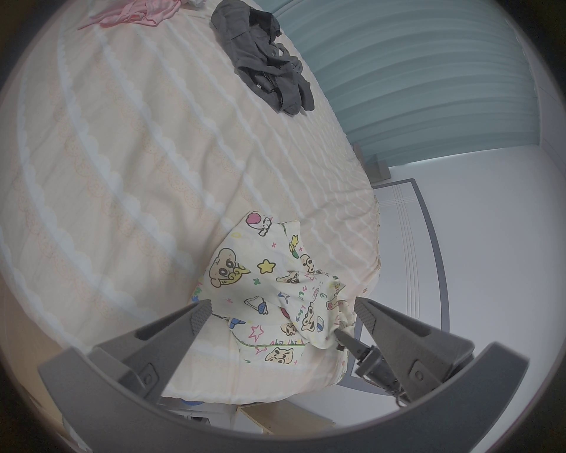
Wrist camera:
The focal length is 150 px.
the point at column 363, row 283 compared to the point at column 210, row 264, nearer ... the point at column 210, row 264
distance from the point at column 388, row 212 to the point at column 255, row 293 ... 45.9 in
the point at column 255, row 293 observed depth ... 7.4 in
